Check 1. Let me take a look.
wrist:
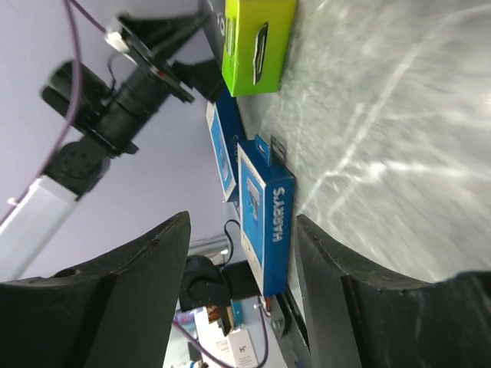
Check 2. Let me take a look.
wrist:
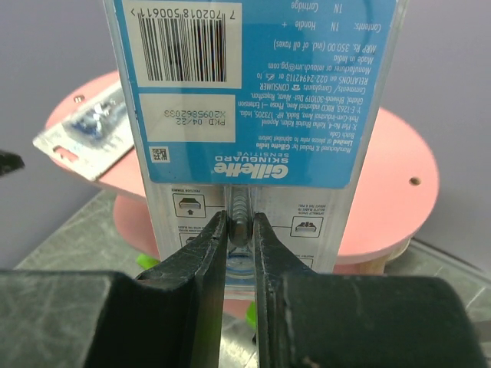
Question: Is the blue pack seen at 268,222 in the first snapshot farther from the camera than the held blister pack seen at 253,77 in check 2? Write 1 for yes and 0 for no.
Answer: 1

